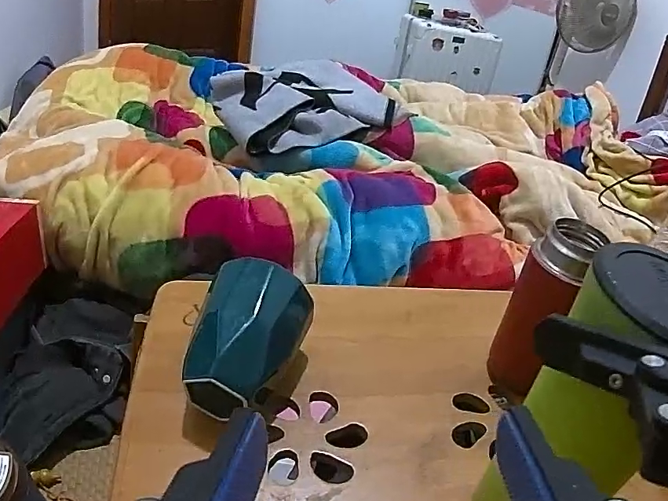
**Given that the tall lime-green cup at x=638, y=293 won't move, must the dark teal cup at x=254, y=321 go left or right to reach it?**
Right.

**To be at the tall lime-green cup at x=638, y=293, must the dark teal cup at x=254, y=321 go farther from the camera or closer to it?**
Closer.

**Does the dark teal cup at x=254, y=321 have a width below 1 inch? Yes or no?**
No.

